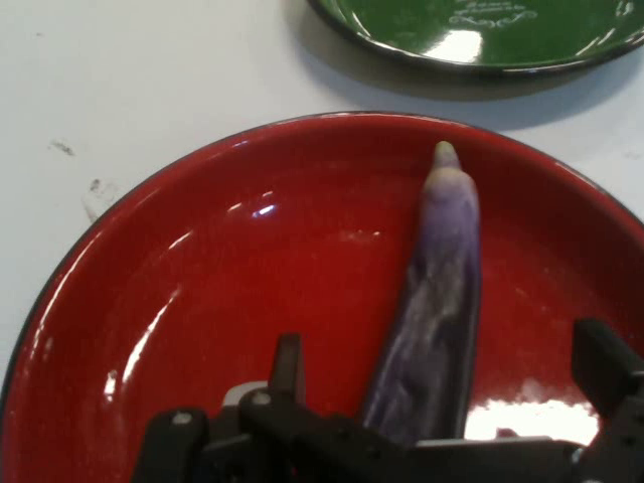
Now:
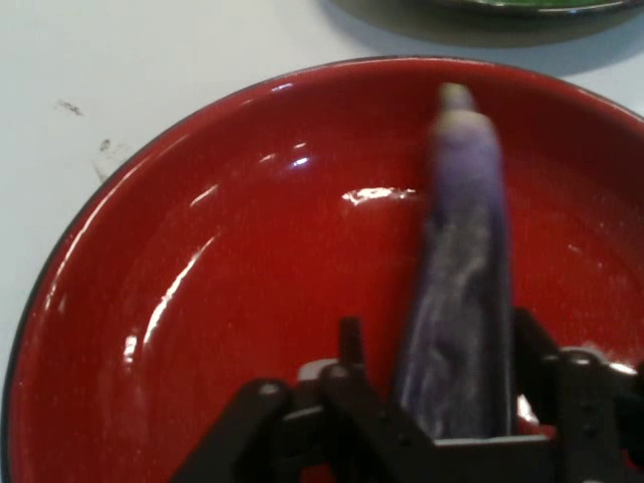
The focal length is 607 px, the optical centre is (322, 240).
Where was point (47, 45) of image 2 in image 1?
[42, 87]
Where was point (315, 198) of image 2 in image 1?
[288, 240]
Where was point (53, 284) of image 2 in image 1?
[42, 322]
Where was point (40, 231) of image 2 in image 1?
[32, 266]
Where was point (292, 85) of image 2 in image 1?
[268, 136]
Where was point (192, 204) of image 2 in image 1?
[173, 245]
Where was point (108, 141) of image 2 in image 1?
[97, 181]
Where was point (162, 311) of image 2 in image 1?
[143, 344]
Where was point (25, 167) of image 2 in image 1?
[19, 204]
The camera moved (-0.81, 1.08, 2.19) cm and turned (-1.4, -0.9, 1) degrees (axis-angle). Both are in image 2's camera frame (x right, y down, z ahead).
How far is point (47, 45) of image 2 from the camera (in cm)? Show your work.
In image 1: (42, 87)
Lens distortion: small
With the camera's turn undone = (42, 87) rotated by (1.4, 0.9, -1) degrees = (49, 77)
Disparity in y = 77 - 45 = 32 px
Pixels from centre = 77 - 240 = -163 px
Depth = (focal length * move down - pixels from centre * move ahead) / disparity = (607 * 1.08 - (-163) * 2.19) / 32 = (655.56 - (-356.97)) / 32 = 1012.53 / 32 = 31.6 cm
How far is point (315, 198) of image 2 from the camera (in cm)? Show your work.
In image 1: (288, 240)
Lens distortion: small
With the camera's turn undone = (288, 240) rotated by (1.4, 0.9, -1) degrees = (297, 226)
Disparity in y = 226 - 198 = 28 px
Pixels from centre = 226 - 240 = -14 px
Depth = (focal length * move down - pixels from centre * move ahead) / disparity = (607 * 1.08 - (-14) * 2.19) / 28 = (655.56 - (-30.66)) / 28 = 686.22 / 28 = 24.5 cm
